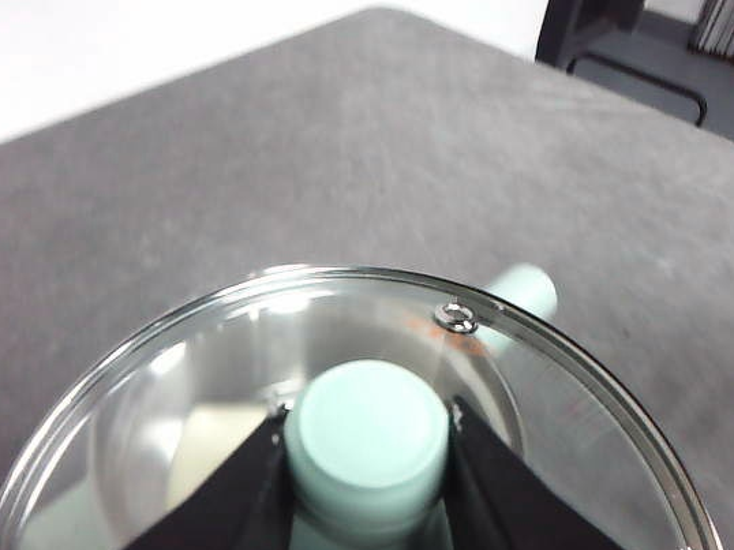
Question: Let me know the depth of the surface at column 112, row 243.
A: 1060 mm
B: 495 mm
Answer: B: 495 mm

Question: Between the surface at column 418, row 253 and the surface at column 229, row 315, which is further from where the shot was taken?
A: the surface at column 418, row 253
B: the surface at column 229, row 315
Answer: A: the surface at column 418, row 253

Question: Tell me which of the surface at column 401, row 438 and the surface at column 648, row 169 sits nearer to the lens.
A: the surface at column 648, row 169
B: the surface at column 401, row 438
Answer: B: the surface at column 401, row 438

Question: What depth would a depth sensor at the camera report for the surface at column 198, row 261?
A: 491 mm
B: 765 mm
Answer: A: 491 mm

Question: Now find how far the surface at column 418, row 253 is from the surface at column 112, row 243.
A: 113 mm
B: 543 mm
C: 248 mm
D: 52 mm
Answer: C: 248 mm

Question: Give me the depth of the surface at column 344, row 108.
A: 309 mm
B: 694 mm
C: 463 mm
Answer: B: 694 mm

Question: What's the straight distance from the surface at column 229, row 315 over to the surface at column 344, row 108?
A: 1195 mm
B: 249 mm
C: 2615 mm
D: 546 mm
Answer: D: 546 mm

